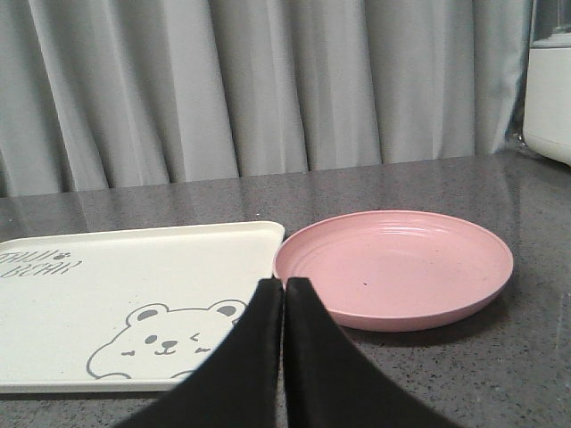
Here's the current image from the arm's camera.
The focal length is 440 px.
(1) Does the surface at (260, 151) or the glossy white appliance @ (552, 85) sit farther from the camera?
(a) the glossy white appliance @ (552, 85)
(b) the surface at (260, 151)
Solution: b
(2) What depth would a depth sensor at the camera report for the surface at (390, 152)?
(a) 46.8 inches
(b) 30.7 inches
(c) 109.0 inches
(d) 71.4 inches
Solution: b
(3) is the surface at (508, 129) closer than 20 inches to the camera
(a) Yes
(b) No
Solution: b
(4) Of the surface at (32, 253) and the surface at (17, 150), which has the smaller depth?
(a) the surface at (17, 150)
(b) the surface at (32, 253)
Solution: b
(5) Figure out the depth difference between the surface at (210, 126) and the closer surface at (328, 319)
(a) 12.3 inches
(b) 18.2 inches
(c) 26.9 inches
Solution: c
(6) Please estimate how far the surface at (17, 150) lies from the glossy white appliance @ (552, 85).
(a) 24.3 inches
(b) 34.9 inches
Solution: b
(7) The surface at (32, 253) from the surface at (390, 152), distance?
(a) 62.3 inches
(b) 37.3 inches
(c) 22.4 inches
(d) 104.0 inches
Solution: c
